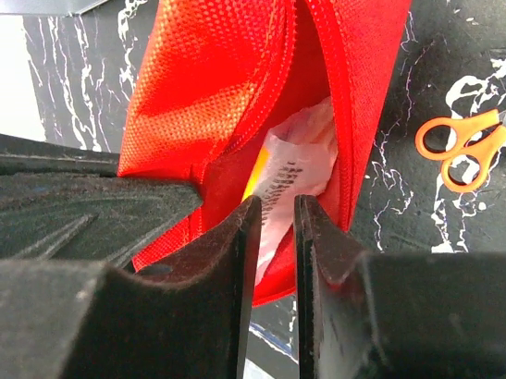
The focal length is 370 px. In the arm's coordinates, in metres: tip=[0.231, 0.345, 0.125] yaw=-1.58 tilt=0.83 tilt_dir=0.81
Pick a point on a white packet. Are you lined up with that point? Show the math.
White packet: pixel (298, 162)
Going straight down, the gripper lands at: (276, 201)
Gap right in the image ≈ 0.008 m
Gap up in the image ≈ 0.018 m
Image right, in the arm's axes = (cos(yaw), sin(yaw)) = (cos(-1.58), sin(-1.58)) = (-0.009, -1.000)
Image up, in the arm's axes = (-sin(yaw), cos(yaw)) = (1.000, -0.009)
Move = gap right × image right + gap up × image up = 0.008 × (-0.009, -1.000) + 0.018 × (1.000, -0.009) = (0.018, -0.008) m
Goal = tip + move = (0.231, 0.345) + (0.018, -0.008) = (0.249, 0.337) m
Length of the move = √(0.018² + (-0.008)²) = 0.01970 m
Lined up (within 0.02 m)? 0.01970 < 0.02, so yes
